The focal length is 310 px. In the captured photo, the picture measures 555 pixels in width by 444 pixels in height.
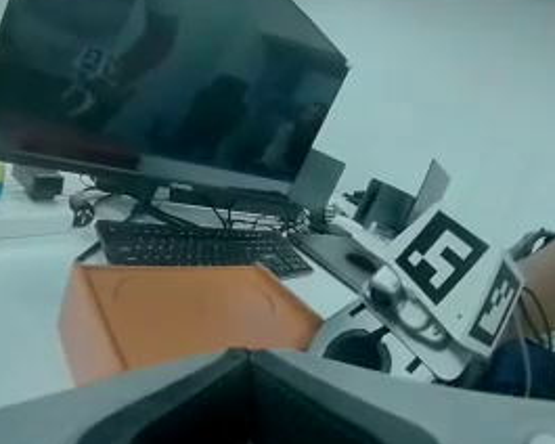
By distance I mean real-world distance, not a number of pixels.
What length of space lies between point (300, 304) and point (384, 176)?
2.32 metres

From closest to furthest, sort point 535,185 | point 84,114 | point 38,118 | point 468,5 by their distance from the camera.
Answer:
point 38,118 → point 84,114 → point 535,185 → point 468,5

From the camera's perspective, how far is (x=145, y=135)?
41.1cm

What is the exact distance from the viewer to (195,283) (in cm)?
33.6

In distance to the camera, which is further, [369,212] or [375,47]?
[375,47]

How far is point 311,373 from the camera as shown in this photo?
101mm

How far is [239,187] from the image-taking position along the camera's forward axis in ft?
2.04

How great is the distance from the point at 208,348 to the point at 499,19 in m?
3.01

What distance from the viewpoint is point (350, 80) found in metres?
2.67

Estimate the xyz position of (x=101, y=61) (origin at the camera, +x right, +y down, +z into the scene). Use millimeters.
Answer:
(-207, -190, 313)

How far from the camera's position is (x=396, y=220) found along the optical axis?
170.2 centimetres

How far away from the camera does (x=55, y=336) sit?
0.836 ft

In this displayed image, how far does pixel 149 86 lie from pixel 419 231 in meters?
0.36

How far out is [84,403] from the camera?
0.06 metres

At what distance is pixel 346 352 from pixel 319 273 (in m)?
0.49

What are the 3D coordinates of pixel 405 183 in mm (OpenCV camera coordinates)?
(1006, -295, 2409)

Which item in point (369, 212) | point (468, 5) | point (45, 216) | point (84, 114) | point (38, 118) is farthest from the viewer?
point (468, 5)

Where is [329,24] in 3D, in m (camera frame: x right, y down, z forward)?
(0.548, -1.938, 2.779)

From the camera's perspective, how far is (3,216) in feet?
1.05

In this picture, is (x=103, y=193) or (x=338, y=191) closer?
(x=103, y=193)

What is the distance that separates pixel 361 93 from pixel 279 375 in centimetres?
287.7

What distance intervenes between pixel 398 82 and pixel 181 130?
8.255ft

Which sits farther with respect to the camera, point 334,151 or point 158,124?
point 334,151
